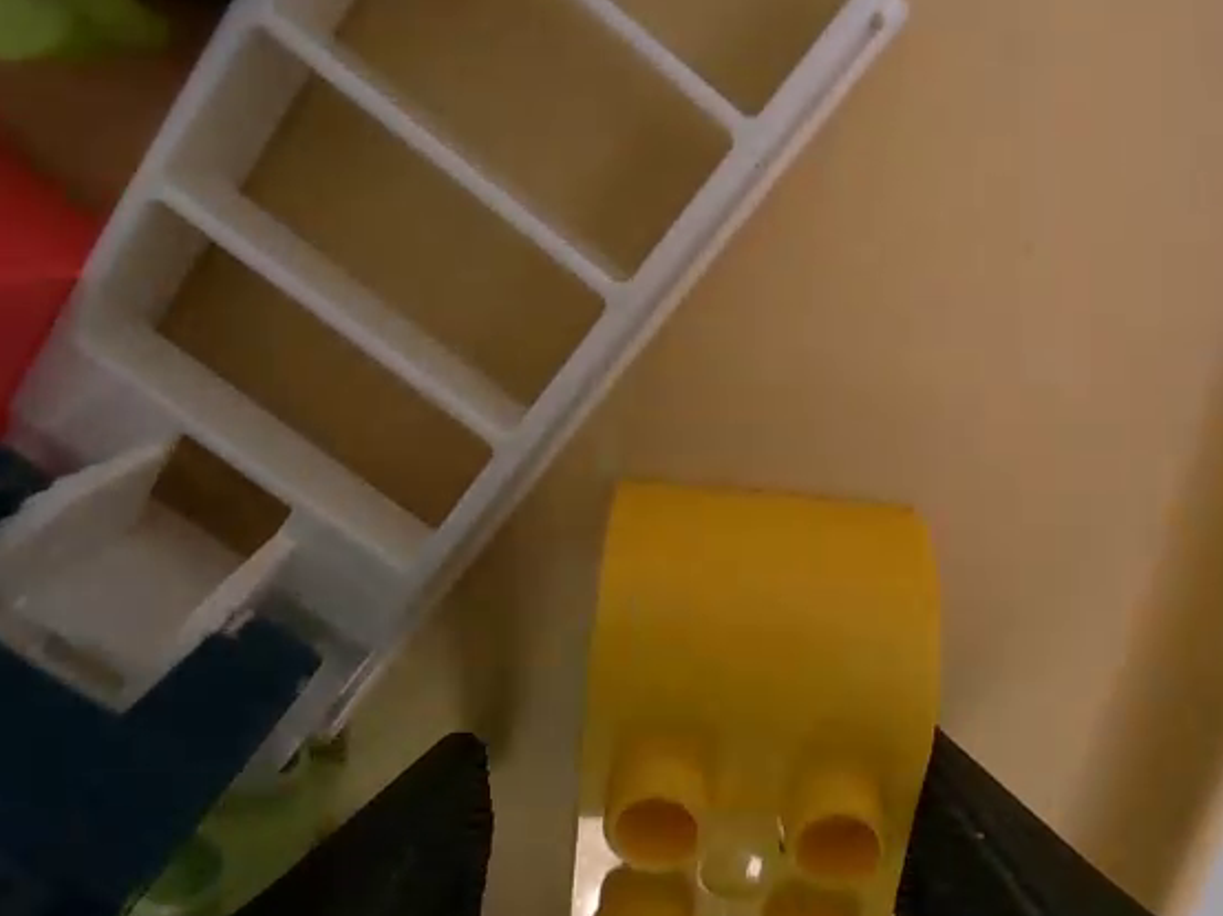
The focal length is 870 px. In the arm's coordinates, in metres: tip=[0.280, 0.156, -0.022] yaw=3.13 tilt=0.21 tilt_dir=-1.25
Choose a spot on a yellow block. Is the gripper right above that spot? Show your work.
Yellow block: pixel (771, 612)
Going straight down, the gripper lands at: (690, 775)
Error right in the image ≈ 0.009 m
Error up in the image ≈ 0.025 m
Image right, in the arm's axes = (cos(yaw), sin(yaw)) = (cos(3.13), sin(3.13)) = (-1.000, 0.012)
Image up, in the arm's axes = (-sin(yaw), cos(yaw)) = (-0.012, -1.000)
Move = error right × image right + error up × image up = 0.009 × (-1.000, 0.012) + 0.025 × (-0.012, -1.000) = (-0.009, -0.025) m
Goal = tip + move = (0.280, 0.156) + (-0.009, -0.025) = (0.271, 0.131) m
Distance to move = √((-0.009)² + (-0.025)²) = 0.027 m
Lined up (within 0.02 m)? 0.027 ≥ 0.02, so no
